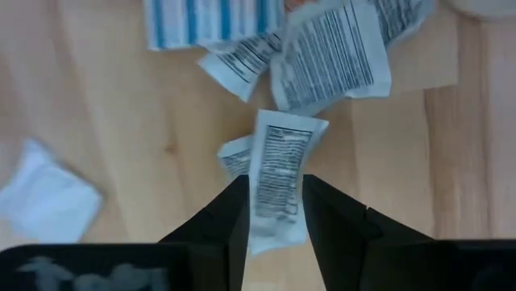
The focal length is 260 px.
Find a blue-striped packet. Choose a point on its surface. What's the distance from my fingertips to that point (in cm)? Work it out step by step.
Where the fingertips would meet: at (282, 189), depth: about 10.9 cm
Blue-striped packet: at (187, 23), depth: about 11.4 cm
Ahead = object depth - fingertip depth = 11.4 - 10.9 = 0.5 cm
Right of the fingertips: about -4.1 cm
Down from the fingertips: about -7.1 cm
Straight-line distance = sqrt(ahead^2 + right^2 + down^2) = sqrt(0.5^2 + (-4.1)^2 + (-7.1)^2) = 8.2 cm
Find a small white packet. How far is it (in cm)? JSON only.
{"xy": [51, 202], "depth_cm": 15.8}
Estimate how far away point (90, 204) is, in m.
0.154
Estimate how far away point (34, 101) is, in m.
0.147
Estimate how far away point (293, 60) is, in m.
0.113
